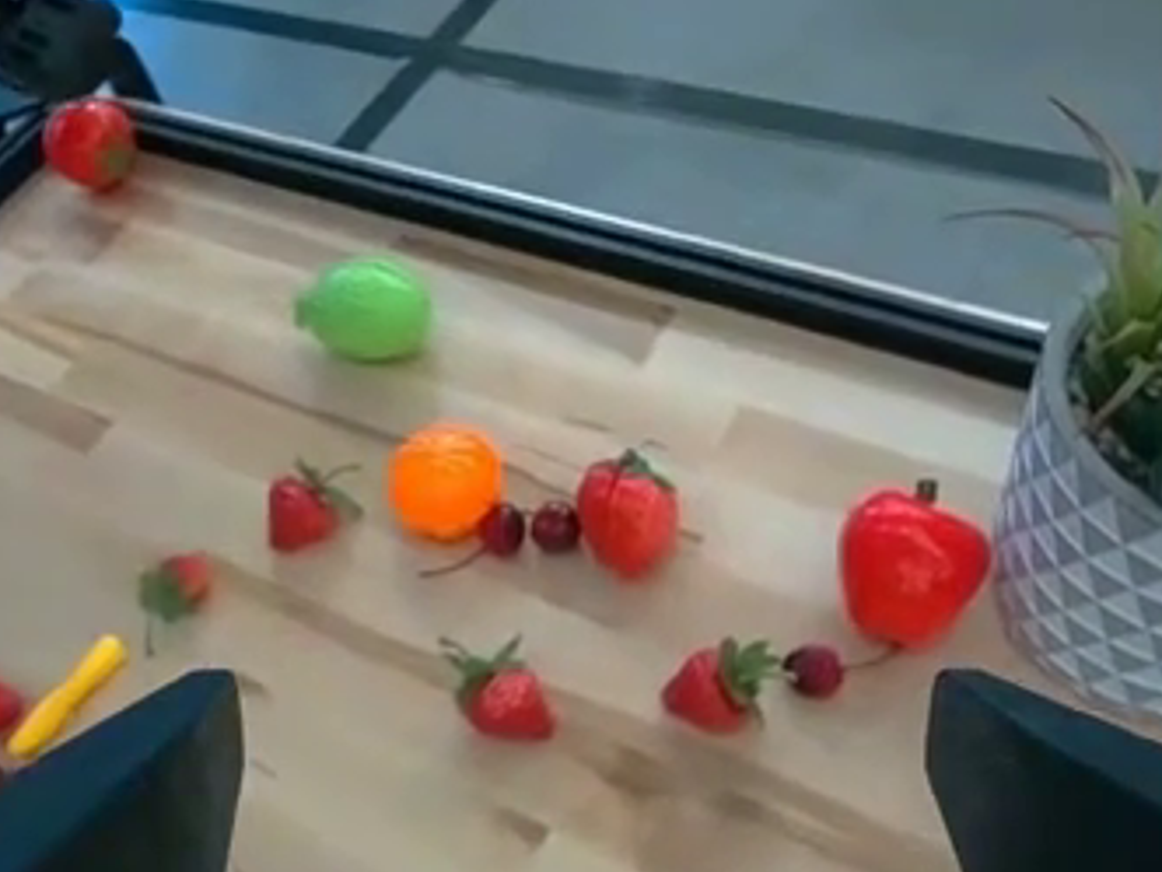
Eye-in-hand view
How wide must the gripper open to fit around the strawberry @ (628, 495)? [centimeters]
~4.9 cm
To pick up the red pepper @ (915, 551), how wide is it across? [centimeters]
~5.7 cm
Please identify which of the strawberry @ (628, 495) and the red tomato @ (89, 127) is nearest the camera.
the strawberry
